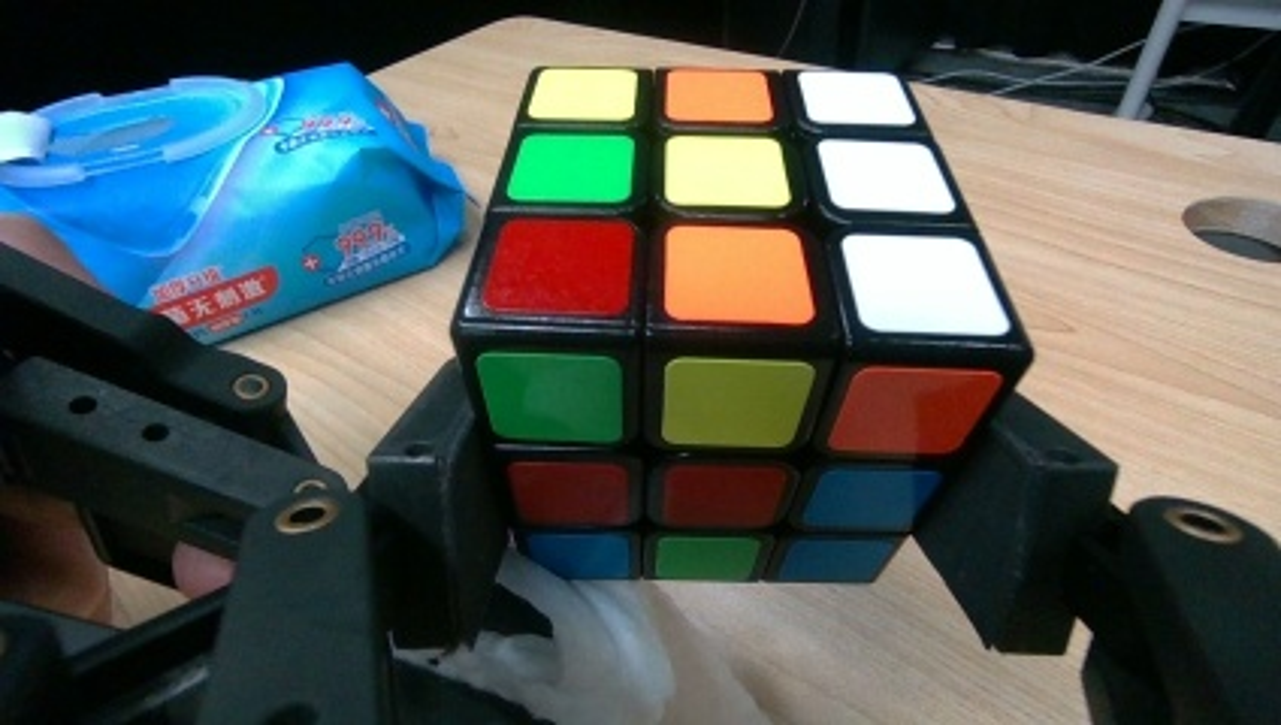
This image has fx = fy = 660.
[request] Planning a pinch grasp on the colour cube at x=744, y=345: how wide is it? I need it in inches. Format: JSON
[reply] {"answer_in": 2.2}
